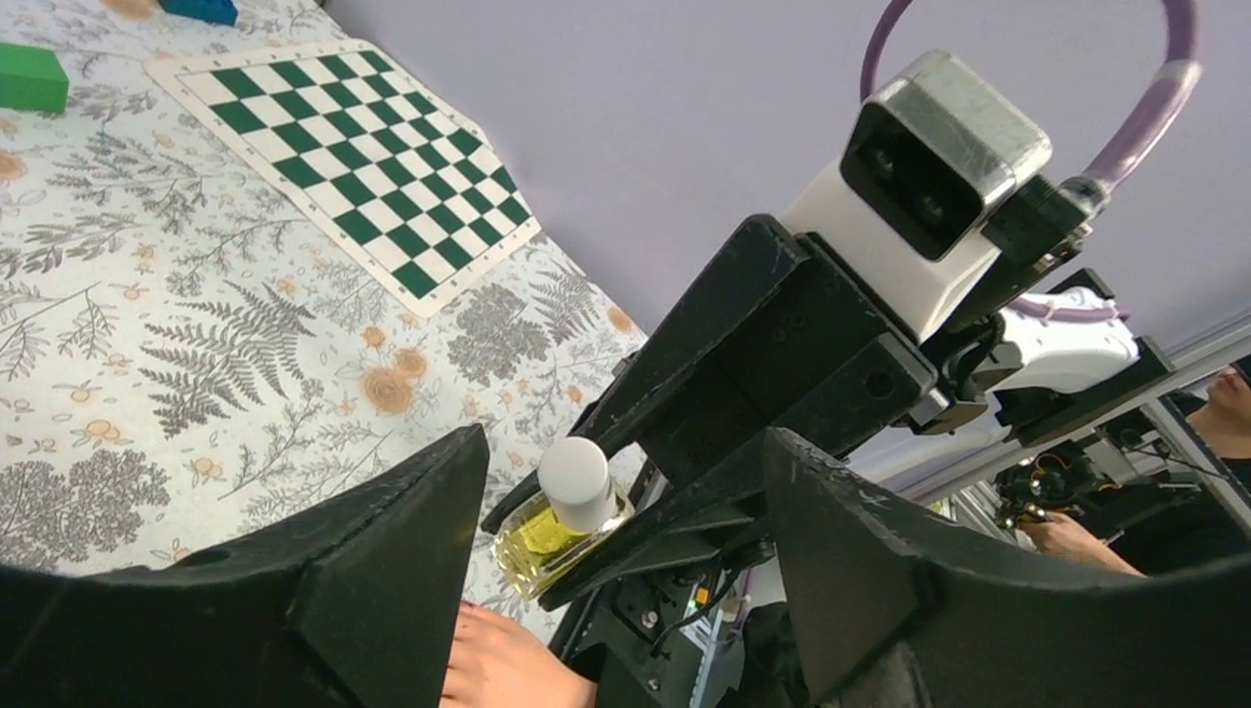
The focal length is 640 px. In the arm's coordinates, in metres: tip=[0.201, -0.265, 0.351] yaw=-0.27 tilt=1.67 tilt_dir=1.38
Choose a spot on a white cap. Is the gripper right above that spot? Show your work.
White cap: at (576, 483)
Spot straight below the gripper: (532, 512)
Offset right in the picture ≈ -0.007 m, ignoring height (the point only appears right of the landing spot because of the viewpoint)
Offset up in the picture ≈ -0.010 m, ignoring height (the point only appears above the landing spot because of the viewpoint)
Picture right, in the arm's axes = (cos(yaw), sin(yaw)) = (cos(-0.27), sin(-0.27)) = (0.964, -0.267)
Picture up, in the arm's axes = (-sin(yaw), cos(yaw)) = (0.267, 0.964)
Move = offset right · picture right + offset up · picture up = -0.007 · (0.964, -0.267) + (-0.010) · (0.267, 0.964) = (-0.009, -0.008) m
New position = tip + move = (0.201, -0.265) + (-0.009, -0.008) = (0.192, -0.273) m
Distance to move = √((-0.009)² + (-0.008)²) = 0.012 m
Lined up (within 0.02 m)? 0.012 < 0.02, so yes
